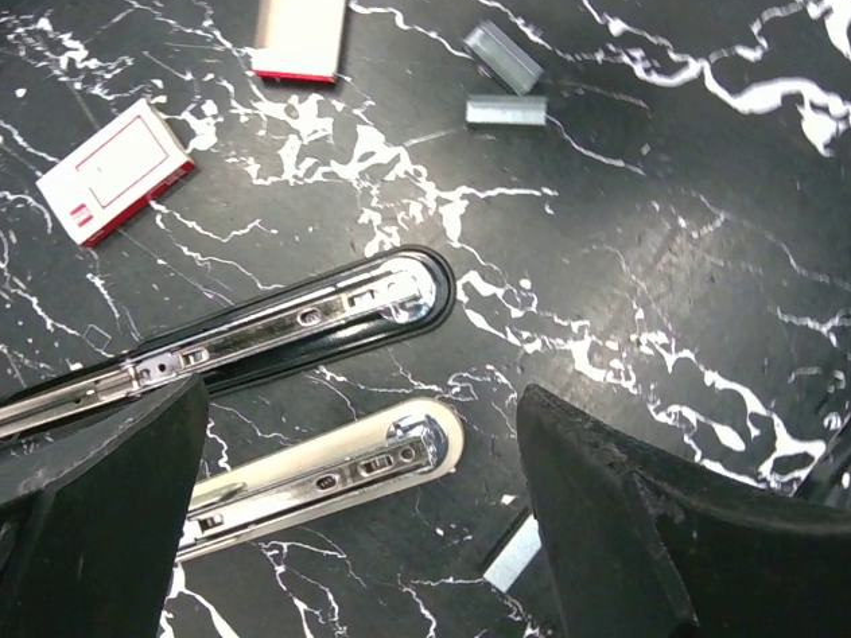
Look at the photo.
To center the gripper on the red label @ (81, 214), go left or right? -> left
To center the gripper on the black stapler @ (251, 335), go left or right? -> left
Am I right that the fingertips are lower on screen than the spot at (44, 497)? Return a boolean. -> false
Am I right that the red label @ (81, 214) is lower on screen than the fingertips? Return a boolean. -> false
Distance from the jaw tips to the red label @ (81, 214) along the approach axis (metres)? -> roughly 0.137 m
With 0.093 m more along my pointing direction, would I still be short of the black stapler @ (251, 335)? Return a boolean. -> false
